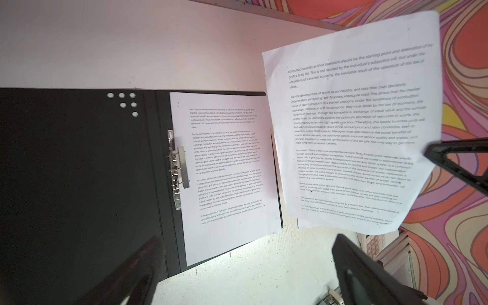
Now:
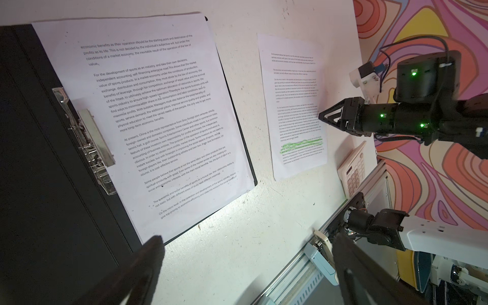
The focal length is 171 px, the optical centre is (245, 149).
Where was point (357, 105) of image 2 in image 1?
hidden
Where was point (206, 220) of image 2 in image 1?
[236, 250]
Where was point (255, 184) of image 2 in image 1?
[281, 228]
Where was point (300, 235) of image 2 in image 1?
[314, 290]
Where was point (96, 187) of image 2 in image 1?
[169, 201]
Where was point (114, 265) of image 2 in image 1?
[164, 269]
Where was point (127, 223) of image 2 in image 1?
[181, 235]
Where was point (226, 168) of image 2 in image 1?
[260, 207]
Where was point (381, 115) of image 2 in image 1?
hidden
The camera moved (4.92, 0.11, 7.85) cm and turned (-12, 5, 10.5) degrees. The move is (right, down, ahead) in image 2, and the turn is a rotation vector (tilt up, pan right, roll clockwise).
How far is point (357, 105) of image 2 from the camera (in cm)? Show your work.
Match in image 1: hidden, so can't triangulate
Depth ≈ 35.7 cm
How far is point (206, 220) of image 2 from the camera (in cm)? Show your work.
Match in image 1: (236, 250)
Lens distortion: small, but non-square pixels can throw off triangulation
Depth ≈ 31.0 cm
